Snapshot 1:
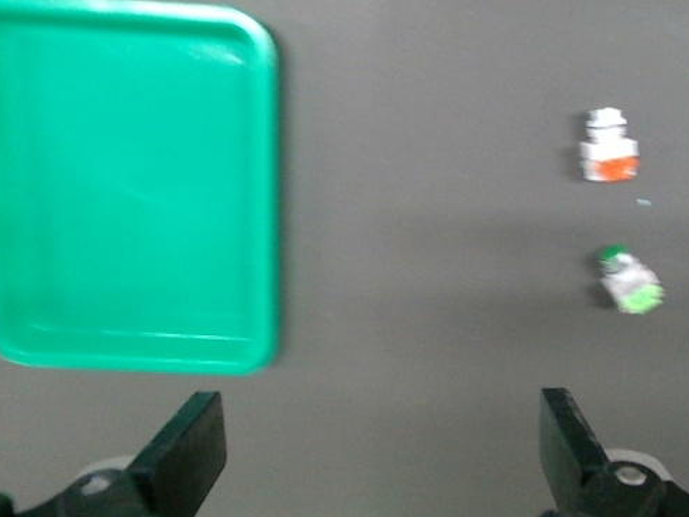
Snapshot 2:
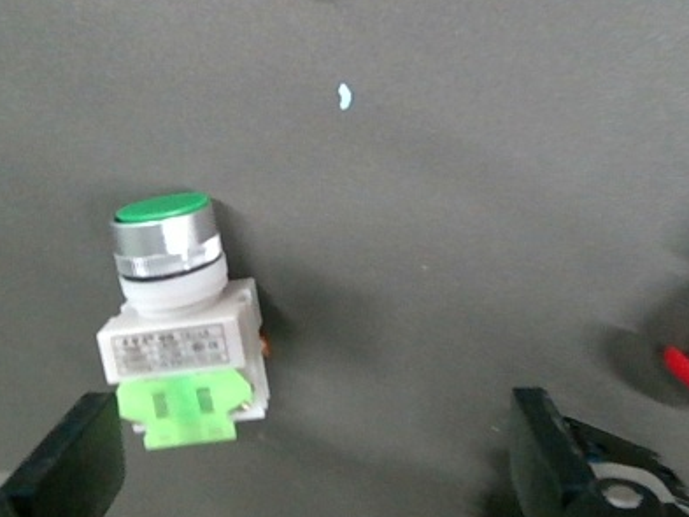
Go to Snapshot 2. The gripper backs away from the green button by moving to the right.
